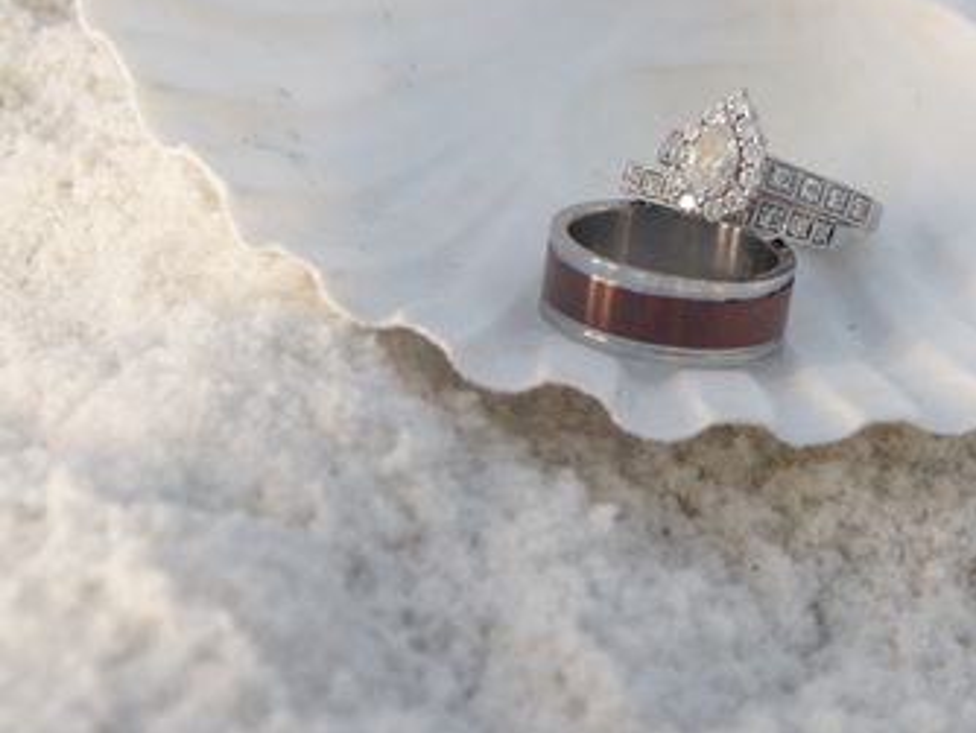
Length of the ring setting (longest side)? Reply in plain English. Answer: Roughly 0.8 inches.
